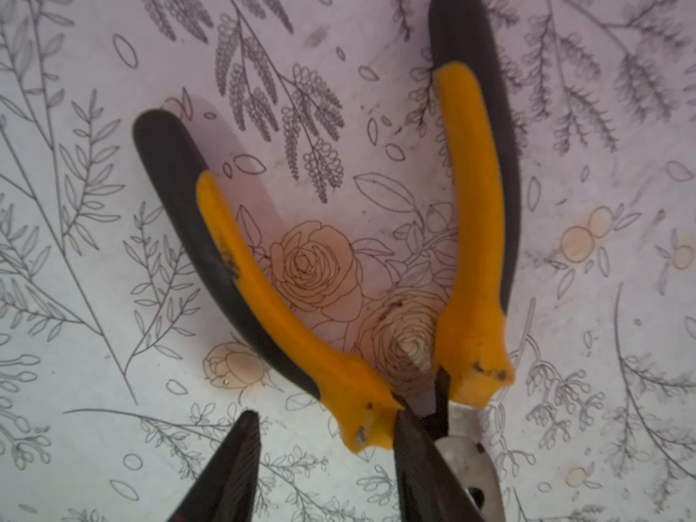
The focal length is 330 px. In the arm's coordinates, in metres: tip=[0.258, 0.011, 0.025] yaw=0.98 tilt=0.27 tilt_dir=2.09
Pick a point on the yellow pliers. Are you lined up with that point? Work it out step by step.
Yellow pliers: at (473, 371)
Going straight down, the gripper lands at: (324, 422)
Offset right in the picture ≈ 0.042 m
Offset up in the picture ≈ 0.015 m
Picture right, in the arm's axes = (cos(yaw), sin(yaw)) = (cos(0.98), sin(0.98)) = (0.557, 0.830)
Picture up, in the arm's axes = (-sin(yaw), cos(yaw)) = (-0.830, 0.557)
Move = offset right × picture right + offset up × picture up = 0.042 × (0.557, 0.830) + 0.015 × (-0.830, 0.557) = (0.011, 0.043) m
Goal = tip + move = (0.258, 0.011) + (0.011, 0.043) = (0.269, 0.054) m
Distance to move = √(0.011² + 0.043²) = 0.044 m
Lined up (within 0.02 m)? 0.044 ≥ 0.02, so no
